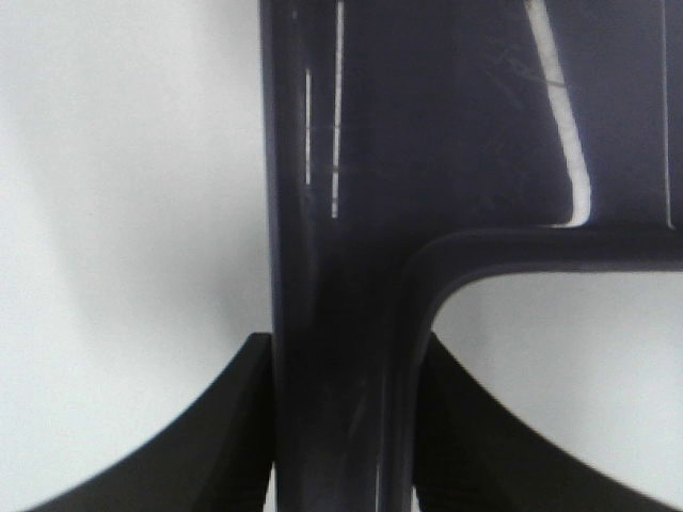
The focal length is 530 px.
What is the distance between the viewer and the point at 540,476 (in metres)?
0.067

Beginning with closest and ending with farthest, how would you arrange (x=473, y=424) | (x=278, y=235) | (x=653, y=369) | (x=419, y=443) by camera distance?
(x=473, y=424) < (x=419, y=443) < (x=278, y=235) < (x=653, y=369)

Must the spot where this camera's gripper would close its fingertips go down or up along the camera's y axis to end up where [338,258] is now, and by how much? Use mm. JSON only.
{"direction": "up", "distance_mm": 25}

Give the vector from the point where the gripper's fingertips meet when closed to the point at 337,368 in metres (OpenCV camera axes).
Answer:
(0.000, 0.002, 0.012)

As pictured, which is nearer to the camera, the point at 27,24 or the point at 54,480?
the point at 27,24

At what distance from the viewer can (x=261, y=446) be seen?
0.333 ft

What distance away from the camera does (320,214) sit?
0.125m

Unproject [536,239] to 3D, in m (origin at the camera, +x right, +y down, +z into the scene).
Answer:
(0.049, 0.002, 0.131)

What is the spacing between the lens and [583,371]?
0.155 metres

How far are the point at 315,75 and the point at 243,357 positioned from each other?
6.3 cm

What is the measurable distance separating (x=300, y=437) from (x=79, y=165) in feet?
0.305

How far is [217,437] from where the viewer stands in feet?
0.251

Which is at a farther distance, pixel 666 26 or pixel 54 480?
pixel 54 480

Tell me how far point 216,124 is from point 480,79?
67 mm

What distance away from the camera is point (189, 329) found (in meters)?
0.157

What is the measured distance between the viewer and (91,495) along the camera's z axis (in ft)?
0.203

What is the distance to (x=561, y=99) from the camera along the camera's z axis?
12.2 cm

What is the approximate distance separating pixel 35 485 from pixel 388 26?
181mm

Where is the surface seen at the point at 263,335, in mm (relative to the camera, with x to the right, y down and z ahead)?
(-17, 23, 116)

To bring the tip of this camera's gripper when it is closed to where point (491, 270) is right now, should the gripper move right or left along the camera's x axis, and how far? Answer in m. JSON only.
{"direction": "right", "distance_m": 0.039}

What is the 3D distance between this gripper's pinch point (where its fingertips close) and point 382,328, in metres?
0.017

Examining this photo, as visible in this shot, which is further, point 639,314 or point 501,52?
point 639,314

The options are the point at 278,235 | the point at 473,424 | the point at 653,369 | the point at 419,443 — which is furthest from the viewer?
the point at 653,369

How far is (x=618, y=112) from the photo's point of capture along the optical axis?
123 mm

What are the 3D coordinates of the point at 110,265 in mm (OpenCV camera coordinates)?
(-66, 9, 152)

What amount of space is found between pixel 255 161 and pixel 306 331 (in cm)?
4.7

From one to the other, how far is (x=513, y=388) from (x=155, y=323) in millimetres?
108
